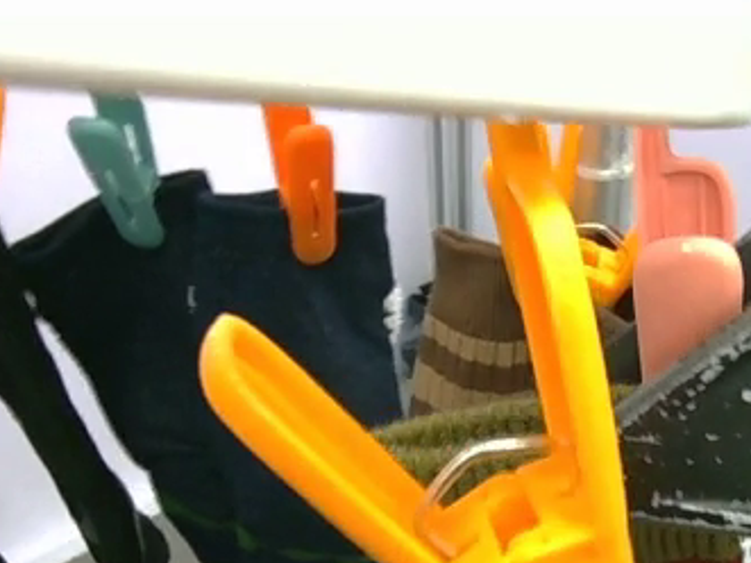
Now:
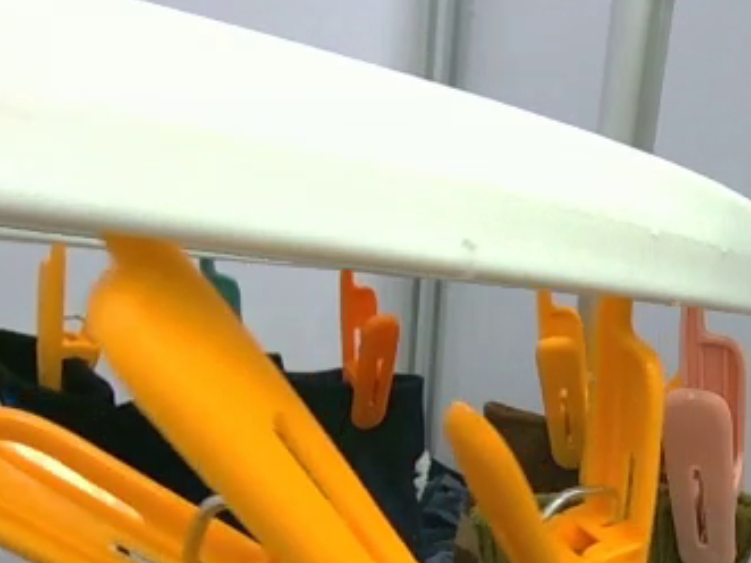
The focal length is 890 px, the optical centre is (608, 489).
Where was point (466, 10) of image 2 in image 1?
out of view
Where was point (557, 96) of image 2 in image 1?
out of view
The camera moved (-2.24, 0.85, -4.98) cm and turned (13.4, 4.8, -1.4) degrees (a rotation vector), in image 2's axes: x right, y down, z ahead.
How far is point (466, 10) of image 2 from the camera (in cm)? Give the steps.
Match in image 1: out of view, so can't triangulate
Depth ≈ 74.9 cm
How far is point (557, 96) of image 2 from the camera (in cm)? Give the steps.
Match in image 1: out of view, so can't triangulate
Depth ≈ 72.7 cm
